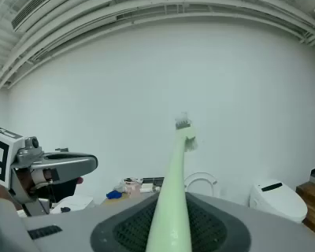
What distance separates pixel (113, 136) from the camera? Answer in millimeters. 1316
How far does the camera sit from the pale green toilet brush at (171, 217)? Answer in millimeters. 68
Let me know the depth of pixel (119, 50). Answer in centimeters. 135.7
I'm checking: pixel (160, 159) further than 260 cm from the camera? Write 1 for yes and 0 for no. 0
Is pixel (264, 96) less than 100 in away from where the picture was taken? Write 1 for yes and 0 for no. 1
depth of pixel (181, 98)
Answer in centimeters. 121.5
